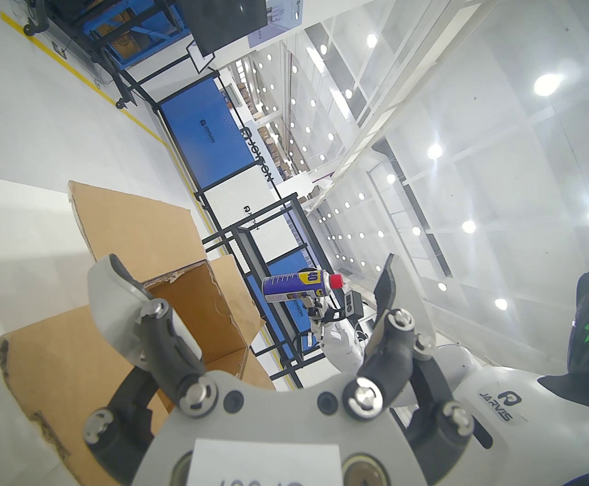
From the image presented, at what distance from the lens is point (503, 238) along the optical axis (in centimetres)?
397.8

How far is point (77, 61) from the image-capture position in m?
1.73

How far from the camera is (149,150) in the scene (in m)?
2.48

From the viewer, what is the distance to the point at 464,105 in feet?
12.17

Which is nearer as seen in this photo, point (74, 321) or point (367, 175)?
point (74, 321)

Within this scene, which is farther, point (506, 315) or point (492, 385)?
point (506, 315)

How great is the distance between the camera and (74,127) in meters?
1.43

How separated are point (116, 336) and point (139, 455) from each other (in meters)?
0.04

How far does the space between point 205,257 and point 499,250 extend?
5733 mm

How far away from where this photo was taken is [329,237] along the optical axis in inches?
273.26

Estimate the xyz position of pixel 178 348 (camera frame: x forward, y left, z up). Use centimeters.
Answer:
(7.4, 3.5, -3.5)

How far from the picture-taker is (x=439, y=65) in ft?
11.99

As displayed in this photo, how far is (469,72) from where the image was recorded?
3429mm

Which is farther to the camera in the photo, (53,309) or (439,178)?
(439,178)

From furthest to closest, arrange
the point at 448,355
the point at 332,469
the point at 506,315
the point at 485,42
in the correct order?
the point at 506,315 → the point at 485,42 → the point at 448,355 → the point at 332,469

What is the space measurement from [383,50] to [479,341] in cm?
638.6

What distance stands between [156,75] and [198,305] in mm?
3505

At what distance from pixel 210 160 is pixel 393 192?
14.869 ft

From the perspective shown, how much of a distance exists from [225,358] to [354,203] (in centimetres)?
679.0

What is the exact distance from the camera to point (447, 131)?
4.10m

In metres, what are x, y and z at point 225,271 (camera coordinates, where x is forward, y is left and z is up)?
(0.575, 0.146, -0.064)

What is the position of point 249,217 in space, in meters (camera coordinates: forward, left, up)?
(1.069, 0.157, 0.141)

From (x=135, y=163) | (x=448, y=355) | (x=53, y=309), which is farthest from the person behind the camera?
(x=135, y=163)
